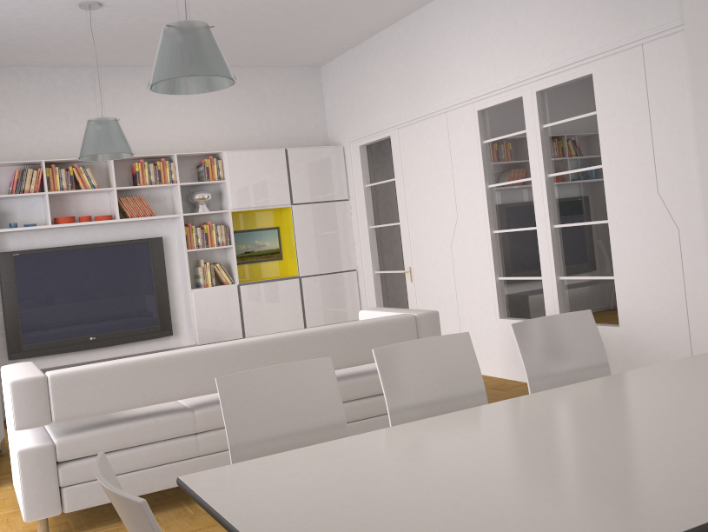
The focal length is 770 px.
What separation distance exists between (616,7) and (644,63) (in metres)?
0.47

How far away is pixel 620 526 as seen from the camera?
64.7 inches

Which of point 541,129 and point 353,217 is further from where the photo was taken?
point 353,217

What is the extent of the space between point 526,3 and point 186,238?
421 centimetres

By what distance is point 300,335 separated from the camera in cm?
459

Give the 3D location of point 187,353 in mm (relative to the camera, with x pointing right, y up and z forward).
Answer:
(-929, -486, 4271)

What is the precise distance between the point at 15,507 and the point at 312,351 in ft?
6.57

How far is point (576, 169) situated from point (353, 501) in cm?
449

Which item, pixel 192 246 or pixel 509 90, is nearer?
pixel 509 90

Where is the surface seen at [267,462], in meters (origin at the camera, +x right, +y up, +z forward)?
(-0.27, -0.60, 2.38)

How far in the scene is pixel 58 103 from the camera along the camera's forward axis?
792 centimetres

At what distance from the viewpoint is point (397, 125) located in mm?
7919

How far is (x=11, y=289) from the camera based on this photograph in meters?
7.53

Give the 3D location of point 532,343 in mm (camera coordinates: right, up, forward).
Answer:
(790, -345, 3468)

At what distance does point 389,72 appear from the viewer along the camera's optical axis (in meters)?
7.98

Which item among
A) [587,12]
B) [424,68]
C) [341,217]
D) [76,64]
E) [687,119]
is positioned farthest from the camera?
[341,217]

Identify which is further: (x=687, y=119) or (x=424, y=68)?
(x=424, y=68)

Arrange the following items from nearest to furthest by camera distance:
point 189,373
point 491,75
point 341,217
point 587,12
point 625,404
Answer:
point 625,404 < point 189,373 < point 587,12 < point 491,75 < point 341,217

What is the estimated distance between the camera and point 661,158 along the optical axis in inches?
203

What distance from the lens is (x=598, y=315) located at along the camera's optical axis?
231 inches

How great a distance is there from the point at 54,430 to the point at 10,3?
3585mm

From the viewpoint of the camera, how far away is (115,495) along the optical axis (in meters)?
1.55

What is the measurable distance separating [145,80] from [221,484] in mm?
6968
